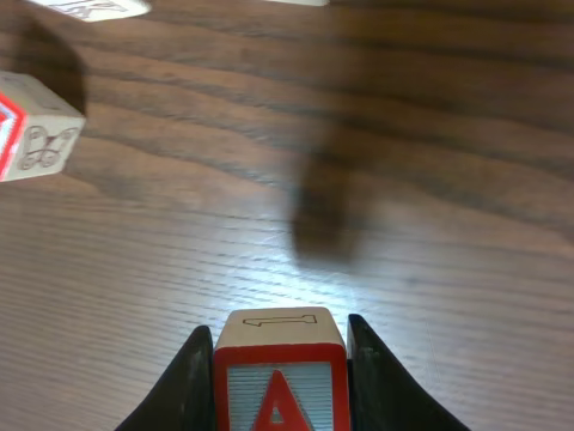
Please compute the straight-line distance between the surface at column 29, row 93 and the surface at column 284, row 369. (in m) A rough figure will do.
It's about 0.13 m.

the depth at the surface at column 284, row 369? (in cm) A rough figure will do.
It's 8 cm away.

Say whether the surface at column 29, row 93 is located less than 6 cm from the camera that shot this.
No

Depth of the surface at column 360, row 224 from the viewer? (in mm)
I'd say 141 mm.

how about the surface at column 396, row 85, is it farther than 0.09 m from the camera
Yes

